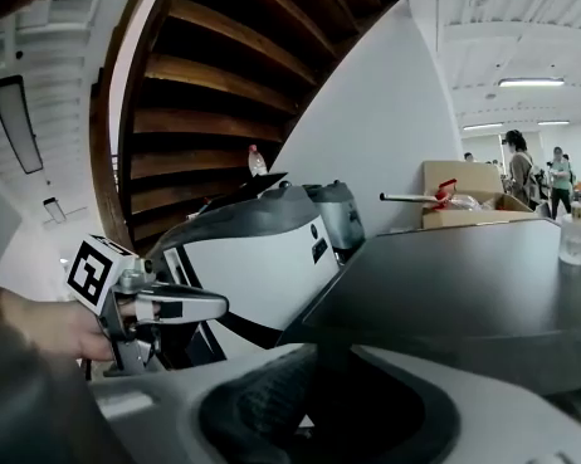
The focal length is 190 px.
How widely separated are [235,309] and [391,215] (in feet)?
4.65

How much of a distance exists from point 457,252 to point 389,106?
1.41 meters

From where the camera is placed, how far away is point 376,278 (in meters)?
0.33

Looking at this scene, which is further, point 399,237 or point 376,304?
point 399,237

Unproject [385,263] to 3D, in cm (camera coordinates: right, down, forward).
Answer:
(21.1, 6.9, 38.5)

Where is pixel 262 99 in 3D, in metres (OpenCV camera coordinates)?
(-0.230, -0.926, 1.239)

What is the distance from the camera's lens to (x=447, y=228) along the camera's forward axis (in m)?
0.47

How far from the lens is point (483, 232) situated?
1.144ft

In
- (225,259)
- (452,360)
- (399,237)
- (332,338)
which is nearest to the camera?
(452,360)

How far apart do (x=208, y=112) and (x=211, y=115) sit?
0.03 metres

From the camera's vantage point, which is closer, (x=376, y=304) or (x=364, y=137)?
(x=376, y=304)

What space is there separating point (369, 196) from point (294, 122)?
0.93 meters

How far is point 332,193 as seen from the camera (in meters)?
1.14

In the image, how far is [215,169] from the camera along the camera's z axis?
4.818 feet

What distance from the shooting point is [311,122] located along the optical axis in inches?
61.13

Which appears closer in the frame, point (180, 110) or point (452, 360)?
point (452, 360)

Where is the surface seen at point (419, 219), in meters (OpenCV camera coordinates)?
(1.040, -0.125, 1.325)

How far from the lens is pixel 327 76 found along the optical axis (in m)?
1.33

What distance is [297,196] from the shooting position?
2.041ft

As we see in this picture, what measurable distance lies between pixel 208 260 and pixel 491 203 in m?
1.49

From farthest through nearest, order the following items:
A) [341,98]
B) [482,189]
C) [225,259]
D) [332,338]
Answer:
[341,98] → [482,189] → [225,259] → [332,338]

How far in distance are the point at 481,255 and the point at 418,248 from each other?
0.16 metres

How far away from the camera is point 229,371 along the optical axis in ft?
0.22
